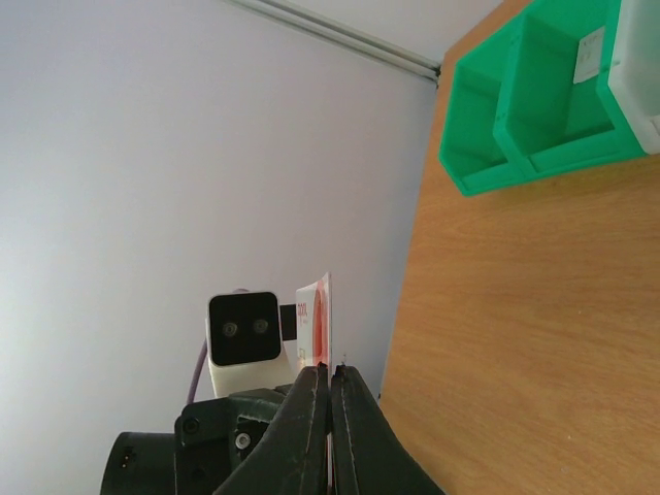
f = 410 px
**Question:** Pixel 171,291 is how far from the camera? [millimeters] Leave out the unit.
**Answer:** 674

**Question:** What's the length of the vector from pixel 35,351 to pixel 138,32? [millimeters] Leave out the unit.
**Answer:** 537

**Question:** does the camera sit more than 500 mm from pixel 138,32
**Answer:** yes

